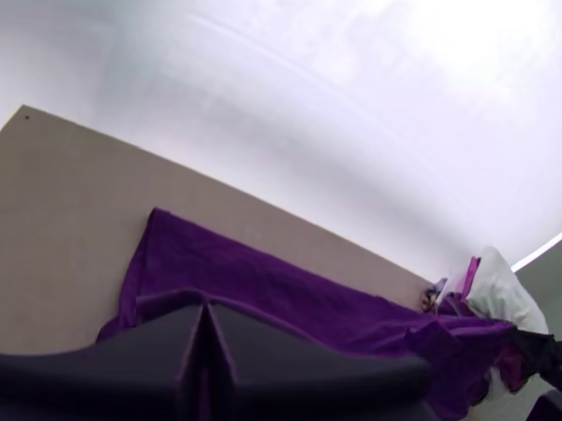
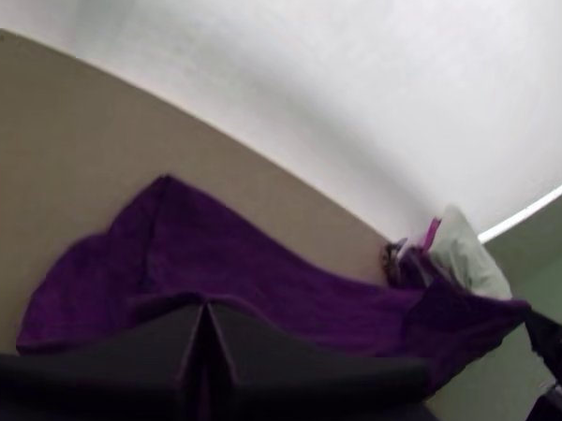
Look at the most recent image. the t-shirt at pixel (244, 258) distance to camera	40.9 centimeters
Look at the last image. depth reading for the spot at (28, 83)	30.2 centimeters
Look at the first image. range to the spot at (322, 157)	58.3 centimeters
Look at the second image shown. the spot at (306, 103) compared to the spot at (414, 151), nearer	The spot at (306, 103)
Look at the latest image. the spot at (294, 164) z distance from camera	71.6 centimeters
